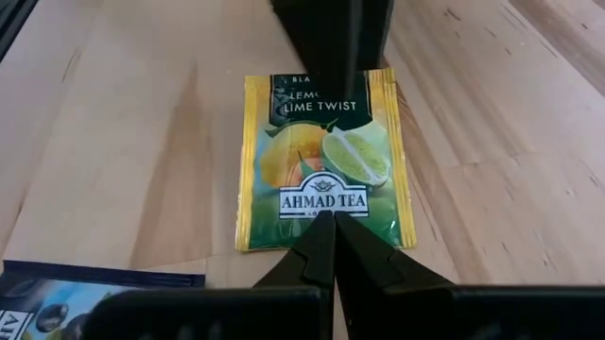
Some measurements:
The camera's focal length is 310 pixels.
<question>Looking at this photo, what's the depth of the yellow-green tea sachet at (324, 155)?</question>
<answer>About 11.7 cm.</answer>
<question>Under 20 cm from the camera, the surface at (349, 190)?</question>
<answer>Yes</answer>
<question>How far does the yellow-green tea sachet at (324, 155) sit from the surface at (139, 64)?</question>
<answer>I get 10.7 cm.</answer>
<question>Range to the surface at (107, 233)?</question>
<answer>It's 10.6 cm away.</answer>
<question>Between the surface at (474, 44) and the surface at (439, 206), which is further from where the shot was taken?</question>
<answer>Probably the surface at (474, 44).</answer>
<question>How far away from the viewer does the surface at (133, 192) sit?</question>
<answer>It's about 11.4 cm away.</answer>
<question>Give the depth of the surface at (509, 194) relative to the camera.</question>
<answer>Maybe 11.1 cm.</answer>
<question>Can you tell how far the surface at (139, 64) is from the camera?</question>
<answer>It's about 15.1 cm away.</answer>
